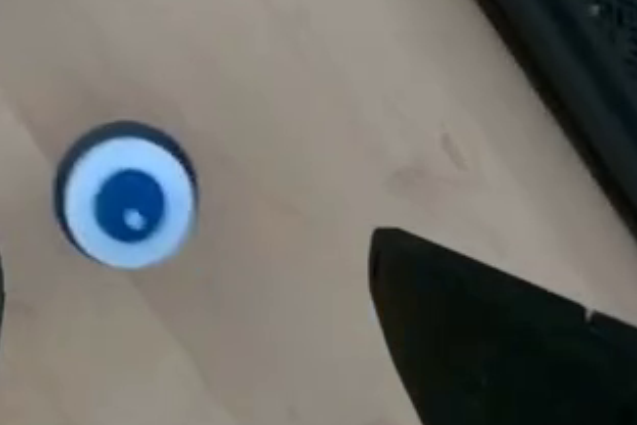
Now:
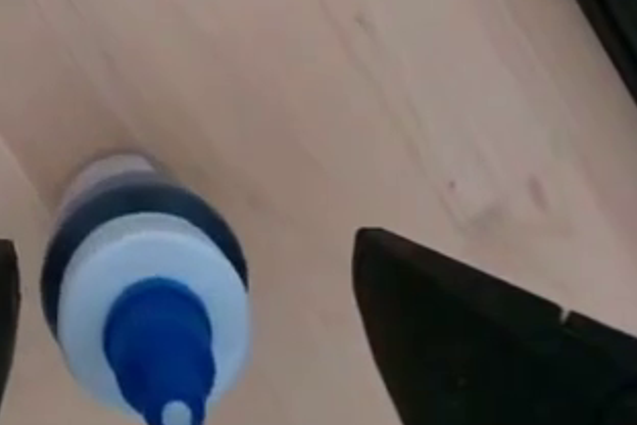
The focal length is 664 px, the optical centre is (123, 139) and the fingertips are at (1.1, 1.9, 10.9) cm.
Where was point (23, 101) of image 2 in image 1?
[34, 93]
